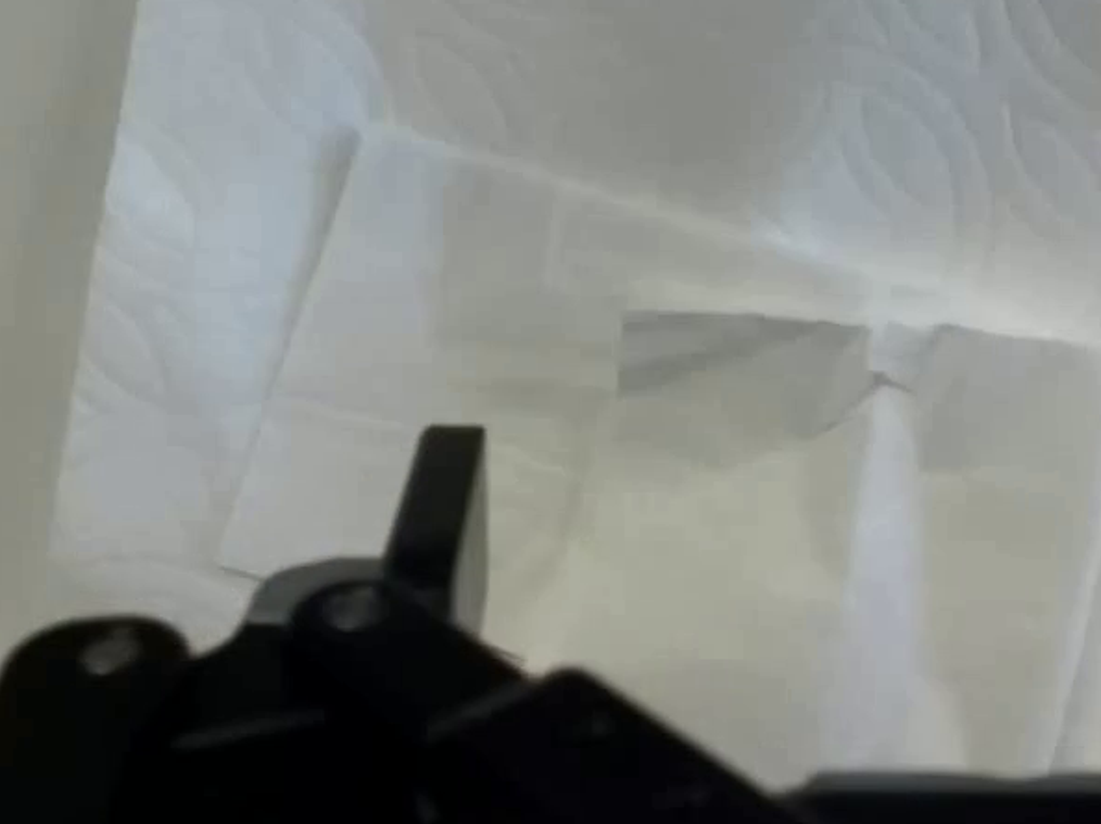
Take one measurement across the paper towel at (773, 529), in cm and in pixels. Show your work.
Real span ~ 8.8 cm
Endpoints: (584, 483), (1088, 607)
Span in pixels = sqrt((1088 - 584)**2 + (607 - 483)**2) = 519 px
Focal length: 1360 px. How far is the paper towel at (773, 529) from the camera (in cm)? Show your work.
Distance from the camera = focal length * real span / span in pixels = 1360 * 8.8 / 519 = 23.1 cm
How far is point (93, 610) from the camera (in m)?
0.243
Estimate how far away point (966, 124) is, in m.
0.235
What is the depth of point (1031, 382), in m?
0.232
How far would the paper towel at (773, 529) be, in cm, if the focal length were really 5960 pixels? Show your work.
Distance from the camera = focal length * real span / span in pixels = 5960 * 8.8 / 519 = 101.1 cm
